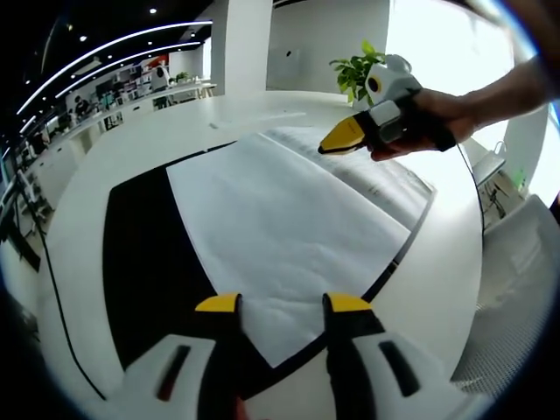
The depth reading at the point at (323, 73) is 2.246 meters.
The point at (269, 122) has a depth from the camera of 0.426 meters.
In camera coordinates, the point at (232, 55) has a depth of 1.871 meters.
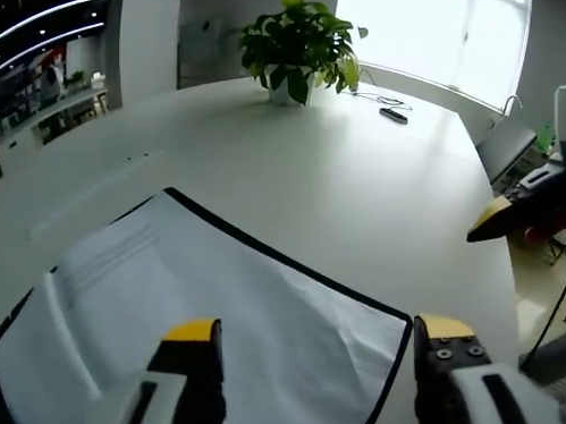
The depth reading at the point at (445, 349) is 0.064 meters.
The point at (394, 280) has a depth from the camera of 0.198 meters.
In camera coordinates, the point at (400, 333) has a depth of 0.147 meters.
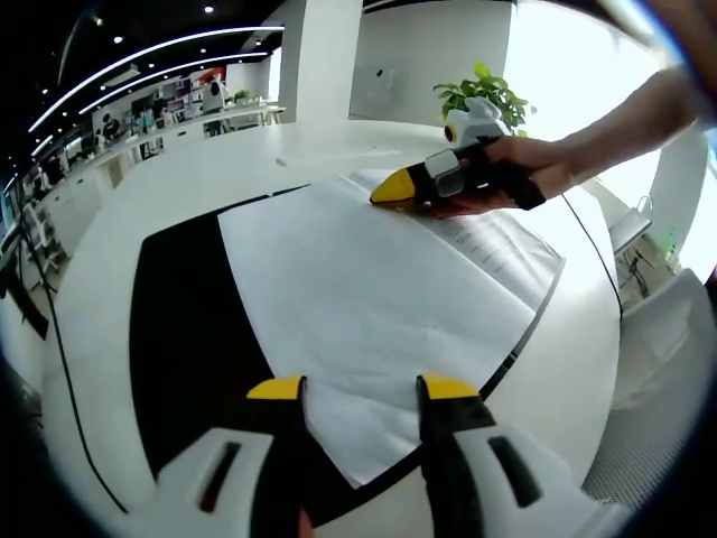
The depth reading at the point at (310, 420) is 0.105 meters.
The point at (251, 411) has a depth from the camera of 0.072 meters.
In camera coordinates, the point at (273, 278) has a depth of 0.179 meters.
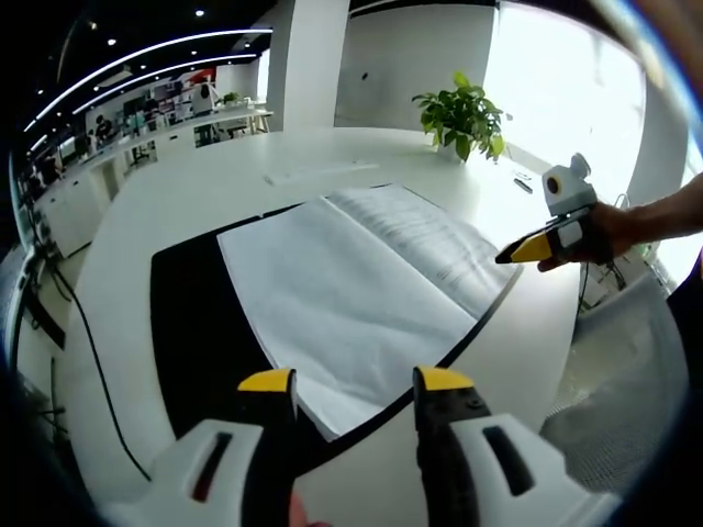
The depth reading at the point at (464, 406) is 0.064 meters.
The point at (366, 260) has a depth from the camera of 0.271 meters.
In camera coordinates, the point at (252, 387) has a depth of 0.084 meters.
